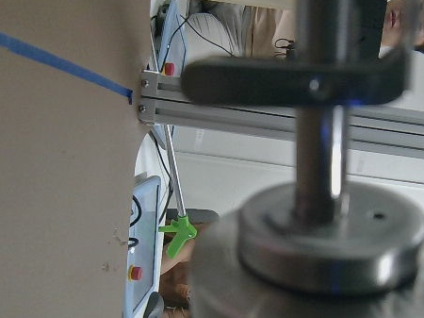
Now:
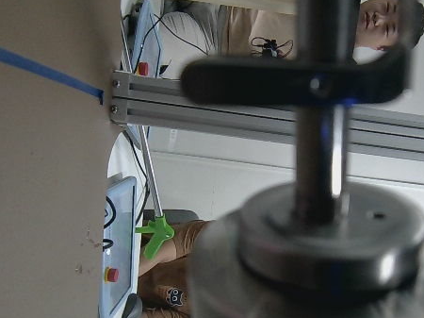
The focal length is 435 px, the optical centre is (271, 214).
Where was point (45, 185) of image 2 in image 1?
[76, 183]
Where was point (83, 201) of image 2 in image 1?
[111, 199]
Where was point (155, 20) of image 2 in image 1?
[181, 21]
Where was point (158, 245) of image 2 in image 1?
[181, 244]
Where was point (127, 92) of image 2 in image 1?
[156, 92]
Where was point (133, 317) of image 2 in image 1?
[154, 315]
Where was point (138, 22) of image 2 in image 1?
[165, 23]
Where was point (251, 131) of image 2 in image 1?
[277, 131]
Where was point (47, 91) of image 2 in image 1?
[79, 90]
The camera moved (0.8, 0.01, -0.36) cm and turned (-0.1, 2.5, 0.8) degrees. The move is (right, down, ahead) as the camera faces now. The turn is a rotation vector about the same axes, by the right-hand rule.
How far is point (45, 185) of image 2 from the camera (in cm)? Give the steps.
Same point in image 1: (76, 183)
Lens distortion: small
With the camera's turn undone = (76, 183) rotated by (0.1, -2.5, -0.8) degrees = (52, 184)
Disparity in x = 52 − 45 = 7 px, too small to triangulate
Estimated depth ≈ 42.3 cm
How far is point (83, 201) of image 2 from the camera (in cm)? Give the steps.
Same point in image 1: (111, 199)
Lens distortion: small
With the camera's turn undone = (111, 199) rotated by (0.1, -2.5, -0.8) degrees = (89, 200)
Disparity in x = 89 − 83 = 6 px, too small to triangulate
Estimated depth ≈ 52.7 cm
